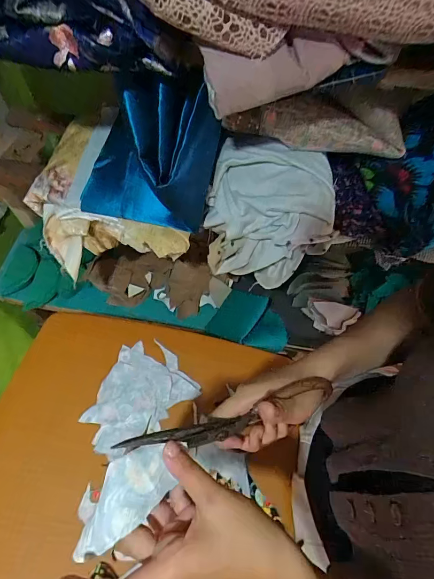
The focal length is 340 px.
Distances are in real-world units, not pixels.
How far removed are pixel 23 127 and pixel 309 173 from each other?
57.7 cm

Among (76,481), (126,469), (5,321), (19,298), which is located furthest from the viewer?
(5,321)

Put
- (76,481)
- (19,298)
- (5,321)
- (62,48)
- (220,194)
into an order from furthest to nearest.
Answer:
(5,321)
(19,298)
(76,481)
(220,194)
(62,48)

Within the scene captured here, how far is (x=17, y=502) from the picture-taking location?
52.3cm

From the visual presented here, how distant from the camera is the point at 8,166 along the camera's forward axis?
24.11 inches

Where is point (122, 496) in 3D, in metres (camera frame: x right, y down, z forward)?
(-0.066, 0.143, 0.238)

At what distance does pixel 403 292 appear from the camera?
391 millimetres

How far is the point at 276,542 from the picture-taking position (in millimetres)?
234

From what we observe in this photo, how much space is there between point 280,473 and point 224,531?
312mm

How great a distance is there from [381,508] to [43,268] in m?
0.774

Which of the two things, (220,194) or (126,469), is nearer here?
(126,469)

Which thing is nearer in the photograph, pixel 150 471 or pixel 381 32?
pixel 150 471

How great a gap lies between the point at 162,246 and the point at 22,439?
0.388 meters

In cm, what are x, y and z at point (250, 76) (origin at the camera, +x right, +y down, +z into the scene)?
(3.2, -20.2, 32.6)

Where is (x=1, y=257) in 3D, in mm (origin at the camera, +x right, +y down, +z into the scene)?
(-521, -77, 831)

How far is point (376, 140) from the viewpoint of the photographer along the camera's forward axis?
46.2 cm

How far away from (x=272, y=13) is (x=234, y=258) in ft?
1.007

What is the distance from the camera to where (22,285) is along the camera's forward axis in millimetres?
775

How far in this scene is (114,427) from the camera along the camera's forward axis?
0.535 metres

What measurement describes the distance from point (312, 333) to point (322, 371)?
1.340 ft

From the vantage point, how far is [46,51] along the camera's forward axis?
0.333m

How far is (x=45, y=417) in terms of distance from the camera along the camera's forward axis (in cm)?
58.2

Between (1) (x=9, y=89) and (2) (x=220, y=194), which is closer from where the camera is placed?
(2) (x=220, y=194)
